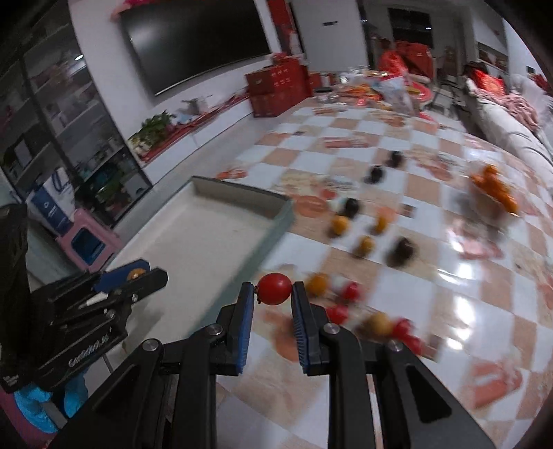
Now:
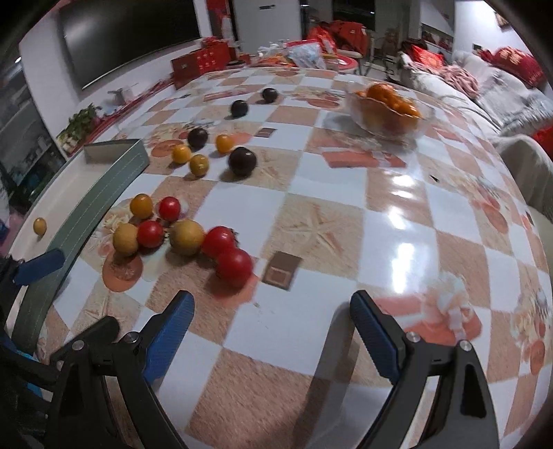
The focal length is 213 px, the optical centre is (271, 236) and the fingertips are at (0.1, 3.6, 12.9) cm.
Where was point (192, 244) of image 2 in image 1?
[385, 333]
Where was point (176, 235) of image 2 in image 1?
[373, 326]
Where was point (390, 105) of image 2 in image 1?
[502, 204]
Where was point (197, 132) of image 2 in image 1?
[352, 203]
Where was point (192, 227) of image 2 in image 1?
[387, 321]
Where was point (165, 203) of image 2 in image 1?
[350, 288]
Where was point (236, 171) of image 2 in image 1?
[401, 260]
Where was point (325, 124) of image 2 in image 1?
[451, 205]
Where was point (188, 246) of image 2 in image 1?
[382, 335]
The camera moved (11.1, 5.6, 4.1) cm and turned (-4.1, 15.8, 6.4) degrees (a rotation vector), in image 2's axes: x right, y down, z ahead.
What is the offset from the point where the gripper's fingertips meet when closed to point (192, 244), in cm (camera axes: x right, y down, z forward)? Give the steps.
Same point in image 1: (385, 333)
Lens distortion: too large to triangulate
Estimated depth ~ 13.2 cm
Right of the camera ~ -5.2 cm
Down from the camera ~ 0.5 cm
Offset = (right, down, depth) - fingertips = (-5.2, 0.5, 13.2) - (0.1, 3.6, 12.9) = (-5.3, -3.1, 0.3) cm
Between the fingers? no
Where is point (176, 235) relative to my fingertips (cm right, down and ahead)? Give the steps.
Same point in image 1: (373, 326)
Lens distortion: too large to triangulate
Estimated depth ~ 13.0 cm
Right of the camera ~ -6.2 cm
Down from the camera ~ -0.1 cm
Offset = (right, down, depth) - fingertips = (-6.2, -0.1, 13.0) - (0.1, 3.6, 12.9) = (-6.3, -3.7, 0.1) cm
Between the fingers? no
